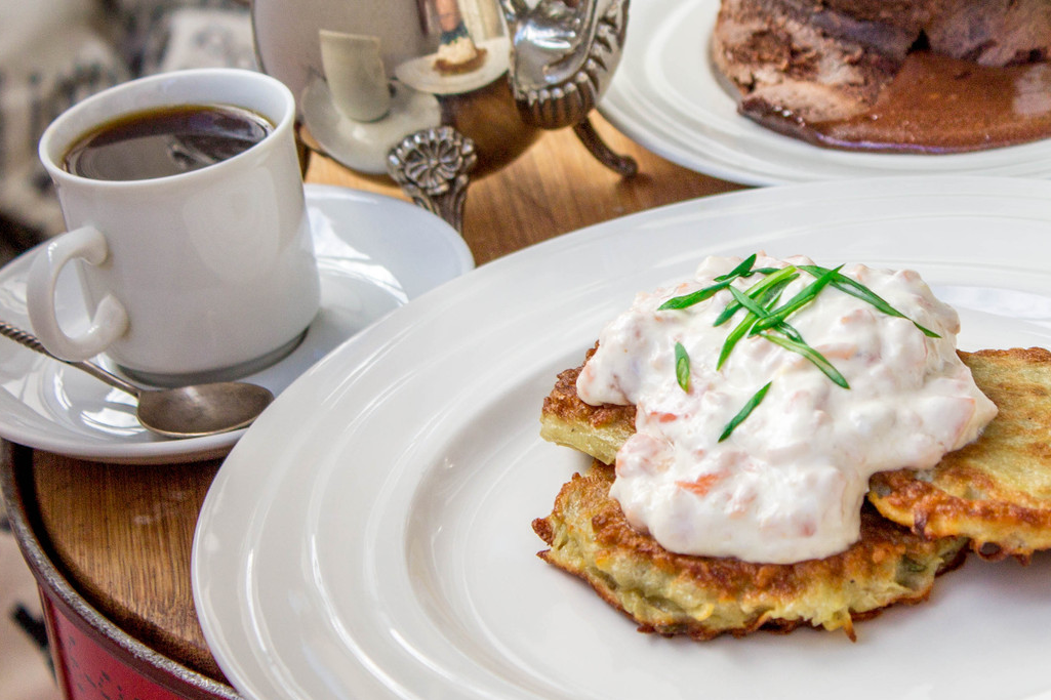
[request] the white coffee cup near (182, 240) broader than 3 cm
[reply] Yes.
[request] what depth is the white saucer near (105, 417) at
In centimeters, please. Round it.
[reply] 48 cm.
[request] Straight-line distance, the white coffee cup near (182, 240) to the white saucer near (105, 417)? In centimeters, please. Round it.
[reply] 5 cm.
